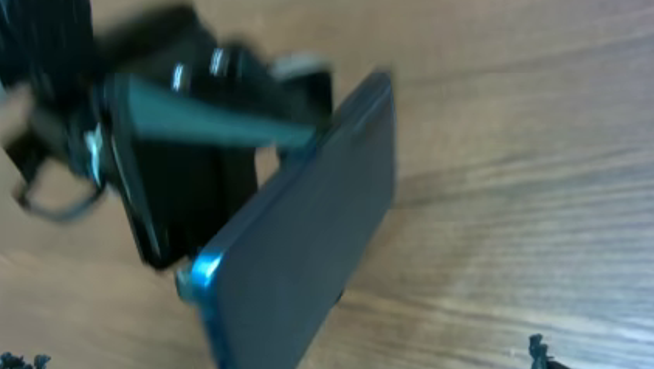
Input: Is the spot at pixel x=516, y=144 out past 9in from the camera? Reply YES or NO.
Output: YES
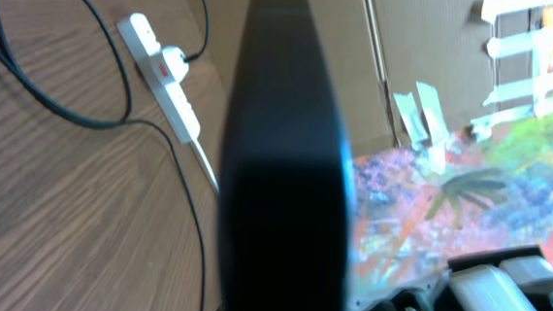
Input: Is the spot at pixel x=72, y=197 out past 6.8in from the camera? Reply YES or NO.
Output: YES
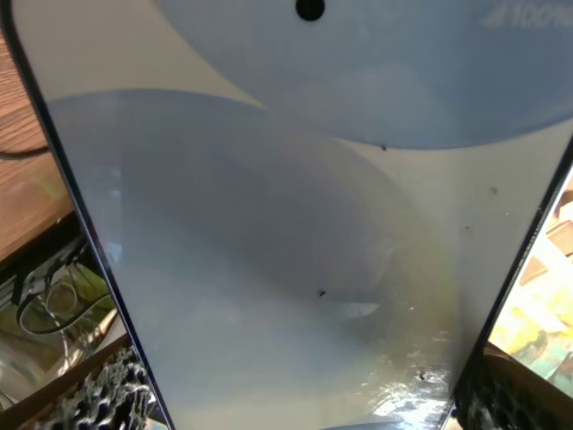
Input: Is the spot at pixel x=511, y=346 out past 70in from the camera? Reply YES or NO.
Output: NO
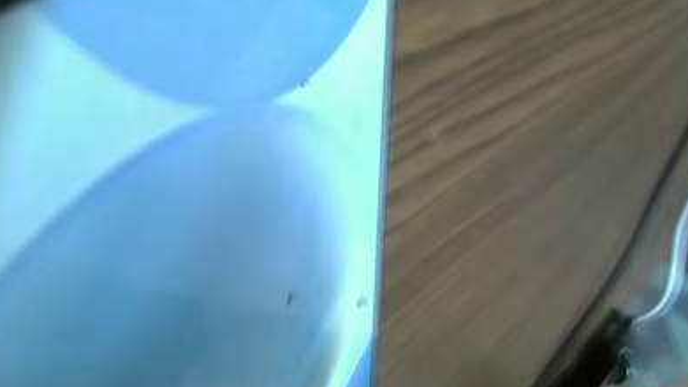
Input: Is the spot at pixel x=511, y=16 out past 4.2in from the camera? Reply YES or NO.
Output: YES
